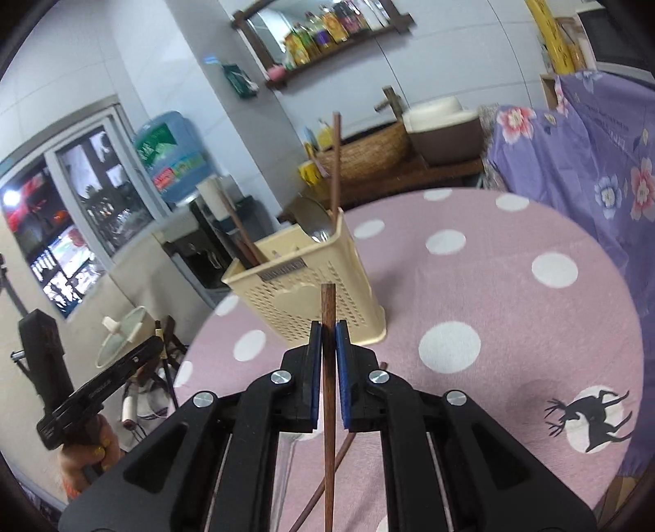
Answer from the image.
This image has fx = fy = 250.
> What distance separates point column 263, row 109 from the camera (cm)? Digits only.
100.6
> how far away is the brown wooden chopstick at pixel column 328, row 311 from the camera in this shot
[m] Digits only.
0.119
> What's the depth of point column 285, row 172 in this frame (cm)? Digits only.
109.3
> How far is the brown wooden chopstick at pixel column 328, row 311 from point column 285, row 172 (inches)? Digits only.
42.8
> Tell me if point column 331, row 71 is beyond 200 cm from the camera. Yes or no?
no
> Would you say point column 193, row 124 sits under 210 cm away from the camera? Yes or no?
yes
